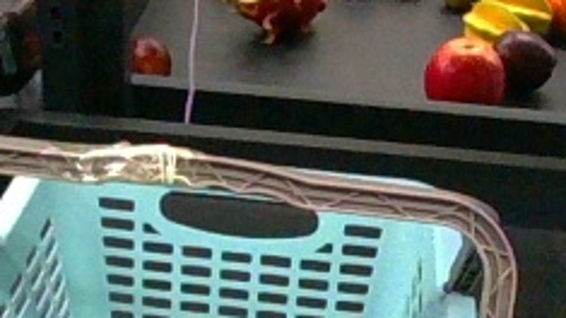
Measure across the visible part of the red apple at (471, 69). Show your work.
Real span ~ 9.2 cm
Edges: (427, 67), (504, 72)
Span in the image = sqrt((504 - 427)**2 + (72 - 67)**2) = 77 px
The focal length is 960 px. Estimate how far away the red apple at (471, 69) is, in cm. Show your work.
Depth = focal length * real span / span in the image = 960 * 9.2 / 77 = 114.7 cm
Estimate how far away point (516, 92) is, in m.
1.236
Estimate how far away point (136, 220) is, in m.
0.669
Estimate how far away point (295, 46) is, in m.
1.329
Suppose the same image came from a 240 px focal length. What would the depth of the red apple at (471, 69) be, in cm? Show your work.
Depth = focal length * real span / span in the image = 240 * 9.2 / 77 = 28.7 cm
